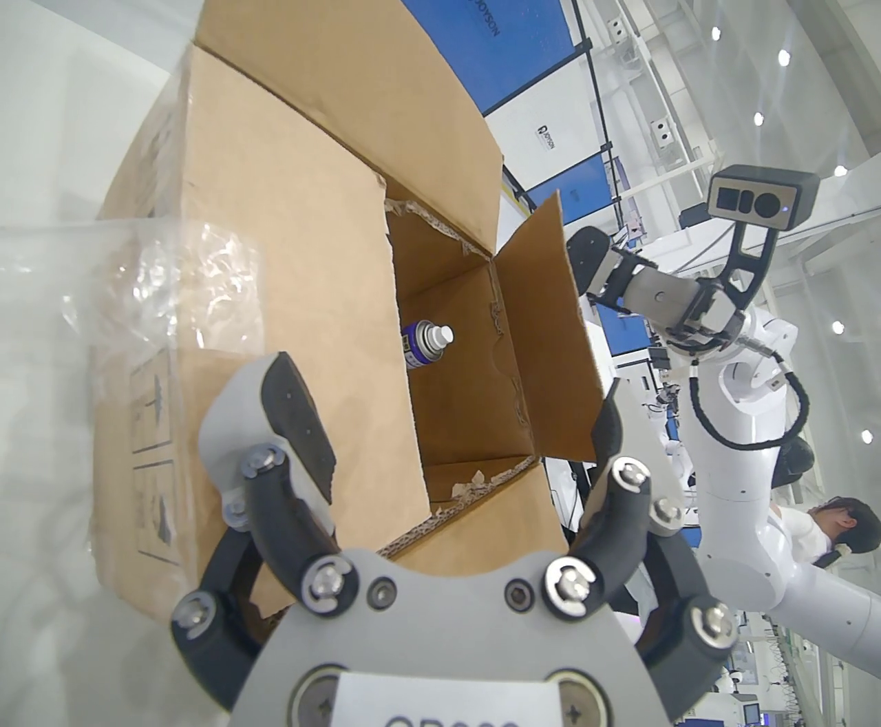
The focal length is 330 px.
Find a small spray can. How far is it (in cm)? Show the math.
Position in the image: (423, 339)
Edges: (423, 320), (432, 362)
Span in pixels = sqrt((432 - 423)^2 + (362 - 320)^2) = 43 px
True span ≈ 4.2 cm
Depth = focal length * true span / span in pixels = 330 * 4.2 / 43 = 32.2 cm
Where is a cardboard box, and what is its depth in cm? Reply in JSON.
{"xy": [224, 152], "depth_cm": 13.1}
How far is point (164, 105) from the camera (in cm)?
13.4
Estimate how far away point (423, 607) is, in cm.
5.5
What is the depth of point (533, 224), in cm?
30.2
